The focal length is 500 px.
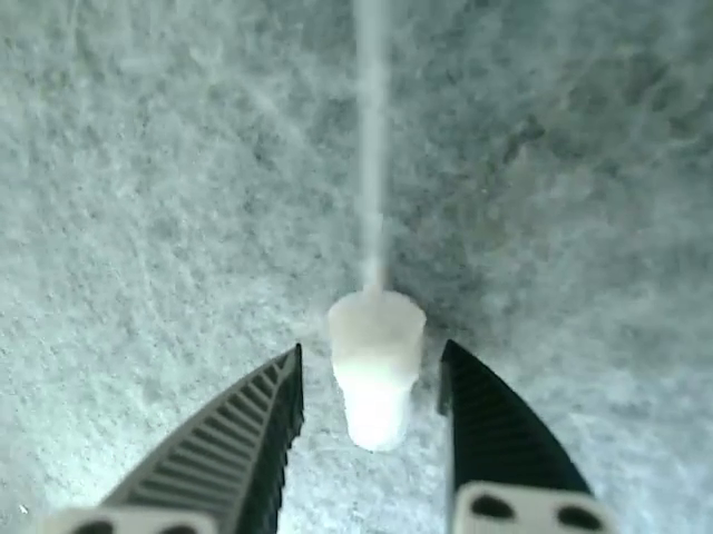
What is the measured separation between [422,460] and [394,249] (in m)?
0.088

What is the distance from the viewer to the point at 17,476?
44.3 cm

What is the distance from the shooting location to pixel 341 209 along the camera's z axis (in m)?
0.145

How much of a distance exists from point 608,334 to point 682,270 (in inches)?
0.91

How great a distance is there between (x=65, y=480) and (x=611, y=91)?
56.4cm

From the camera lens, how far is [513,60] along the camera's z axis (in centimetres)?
10.2

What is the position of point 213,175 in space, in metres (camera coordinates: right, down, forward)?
(-0.047, -0.031, 0.167)

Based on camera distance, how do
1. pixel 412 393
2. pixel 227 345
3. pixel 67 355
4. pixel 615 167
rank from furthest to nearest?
pixel 67 355
pixel 227 345
pixel 412 393
pixel 615 167

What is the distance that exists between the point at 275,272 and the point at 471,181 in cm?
8.2

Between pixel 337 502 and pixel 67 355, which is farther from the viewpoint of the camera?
pixel 67 355

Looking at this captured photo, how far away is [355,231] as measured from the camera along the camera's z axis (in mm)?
146

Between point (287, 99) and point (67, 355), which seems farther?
point (67, 355)

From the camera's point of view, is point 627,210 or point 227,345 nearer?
point 627,210

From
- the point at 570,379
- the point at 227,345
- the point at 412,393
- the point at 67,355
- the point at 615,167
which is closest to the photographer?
the point at 615,167

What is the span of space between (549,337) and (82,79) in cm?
17.6

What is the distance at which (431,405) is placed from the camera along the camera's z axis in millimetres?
166

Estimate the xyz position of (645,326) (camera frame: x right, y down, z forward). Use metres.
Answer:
(0.066, 0.013, 0.115)

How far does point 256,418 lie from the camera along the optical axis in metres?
0.097

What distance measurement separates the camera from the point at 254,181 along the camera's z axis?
0.158 m

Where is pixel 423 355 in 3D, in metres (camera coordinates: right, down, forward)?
(0.021, 0.027, 0.157)

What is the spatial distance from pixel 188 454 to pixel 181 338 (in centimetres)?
15.9

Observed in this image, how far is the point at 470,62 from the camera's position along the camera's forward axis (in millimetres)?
106

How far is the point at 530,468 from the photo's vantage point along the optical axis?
8.3cm
